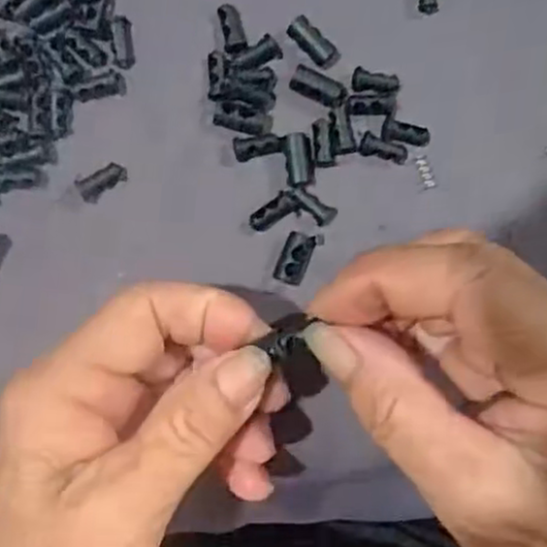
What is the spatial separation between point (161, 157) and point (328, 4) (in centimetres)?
8.3

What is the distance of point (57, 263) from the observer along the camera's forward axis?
0.823 ft

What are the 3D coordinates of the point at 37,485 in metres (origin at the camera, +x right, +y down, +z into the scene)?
(-0.059, 0.053, 0.176)

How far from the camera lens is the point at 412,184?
0.263 m

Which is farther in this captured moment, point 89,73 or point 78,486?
point 89,73

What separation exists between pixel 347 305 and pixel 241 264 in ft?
0.278

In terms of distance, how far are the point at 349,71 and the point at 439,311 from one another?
0.410 feet

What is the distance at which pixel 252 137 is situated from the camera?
0.255m

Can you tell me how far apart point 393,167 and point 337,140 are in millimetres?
23

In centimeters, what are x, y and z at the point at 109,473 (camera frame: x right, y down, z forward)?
(-4.2, 5.1, 17.9)

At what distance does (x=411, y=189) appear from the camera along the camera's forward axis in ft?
0.863

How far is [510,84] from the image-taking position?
268mm

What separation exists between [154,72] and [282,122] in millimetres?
49

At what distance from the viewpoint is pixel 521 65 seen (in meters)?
0.268

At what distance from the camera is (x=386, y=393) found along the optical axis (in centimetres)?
17.6

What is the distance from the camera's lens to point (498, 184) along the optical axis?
0.265 meters

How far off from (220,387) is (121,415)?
29 millimetres

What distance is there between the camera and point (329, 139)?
0.844 ft

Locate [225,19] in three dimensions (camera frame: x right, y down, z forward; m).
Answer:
(-0.017, -0.090, 0.255)

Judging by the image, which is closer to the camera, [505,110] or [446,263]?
[446,263]

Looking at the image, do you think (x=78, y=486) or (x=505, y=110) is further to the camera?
(x=505, y=110)
